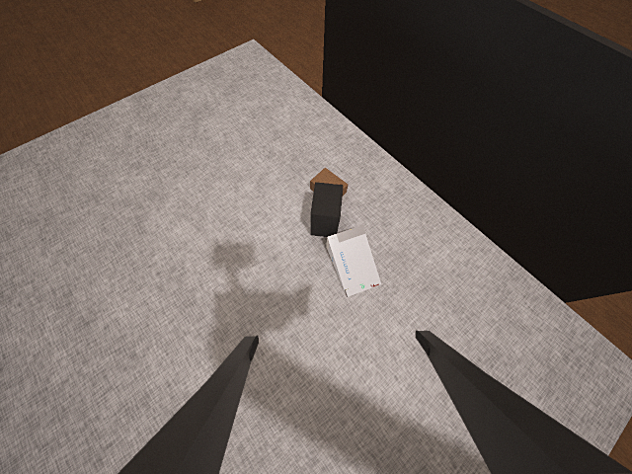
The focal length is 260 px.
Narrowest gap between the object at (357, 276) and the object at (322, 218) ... 9 millimetres
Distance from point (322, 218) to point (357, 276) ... 122 millimetres
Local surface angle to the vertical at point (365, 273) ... 66 deg
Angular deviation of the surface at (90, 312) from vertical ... 90 deg
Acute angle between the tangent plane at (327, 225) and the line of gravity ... 0 deg
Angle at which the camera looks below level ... 67 deg
